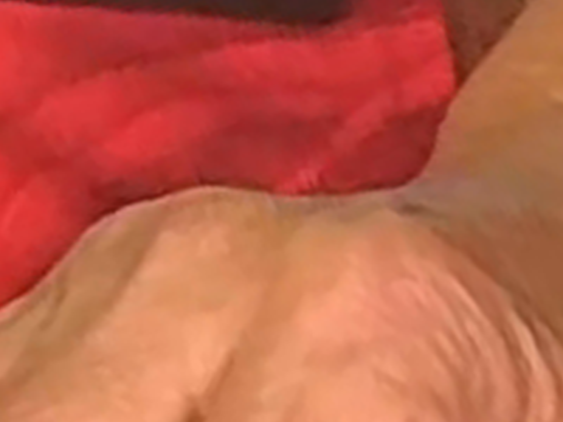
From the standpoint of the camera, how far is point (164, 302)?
21.6 centimetres

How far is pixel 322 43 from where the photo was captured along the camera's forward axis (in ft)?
1.148

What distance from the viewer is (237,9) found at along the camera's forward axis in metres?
0.351

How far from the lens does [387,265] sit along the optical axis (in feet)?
0.672

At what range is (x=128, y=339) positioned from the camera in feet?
0.705

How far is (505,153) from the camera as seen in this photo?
26.3 centimetres

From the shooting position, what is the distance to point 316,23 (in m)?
0.354

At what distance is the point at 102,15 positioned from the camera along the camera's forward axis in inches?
13.58

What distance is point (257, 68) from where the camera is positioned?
342 millimetres
